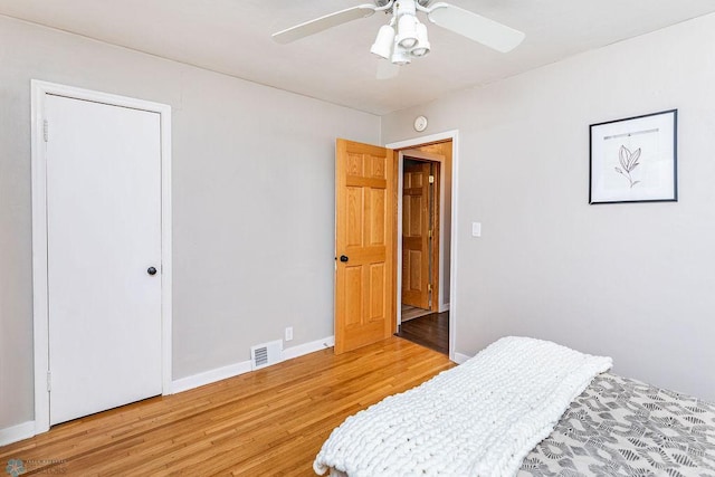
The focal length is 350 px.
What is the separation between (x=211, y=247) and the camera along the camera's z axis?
2762 mm

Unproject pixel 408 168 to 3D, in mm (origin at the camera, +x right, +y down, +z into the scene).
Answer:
(728, -1008, 5039)

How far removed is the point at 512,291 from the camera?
2768 mm

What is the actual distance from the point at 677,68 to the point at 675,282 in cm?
121

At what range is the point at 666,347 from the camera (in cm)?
206

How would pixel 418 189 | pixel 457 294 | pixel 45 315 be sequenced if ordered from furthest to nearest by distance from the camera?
pixel 418 189, pixel 457 294, pixel 45 315

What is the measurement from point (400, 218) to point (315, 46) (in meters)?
2.17

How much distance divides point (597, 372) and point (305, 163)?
265cm

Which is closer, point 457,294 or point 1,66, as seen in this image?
point 1,66

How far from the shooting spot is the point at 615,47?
2205 mm

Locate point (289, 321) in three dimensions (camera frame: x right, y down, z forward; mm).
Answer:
(-623, 762, 3244)

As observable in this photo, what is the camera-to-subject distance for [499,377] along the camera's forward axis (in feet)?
4.93

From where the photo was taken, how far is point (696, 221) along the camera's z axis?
194 cm

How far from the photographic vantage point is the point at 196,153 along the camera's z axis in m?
2.66

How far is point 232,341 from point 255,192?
1.25 meters

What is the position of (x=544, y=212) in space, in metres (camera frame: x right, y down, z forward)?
(1.37, -0.19, 2.57)

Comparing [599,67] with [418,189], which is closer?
[599,67]

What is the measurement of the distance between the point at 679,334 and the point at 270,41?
3.01 m

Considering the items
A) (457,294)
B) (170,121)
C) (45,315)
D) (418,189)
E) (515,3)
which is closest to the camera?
(515,3)

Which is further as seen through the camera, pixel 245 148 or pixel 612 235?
pixel 245 148

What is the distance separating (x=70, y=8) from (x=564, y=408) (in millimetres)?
3013

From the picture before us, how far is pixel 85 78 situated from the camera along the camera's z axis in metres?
2.21

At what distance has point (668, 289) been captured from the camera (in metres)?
2.04
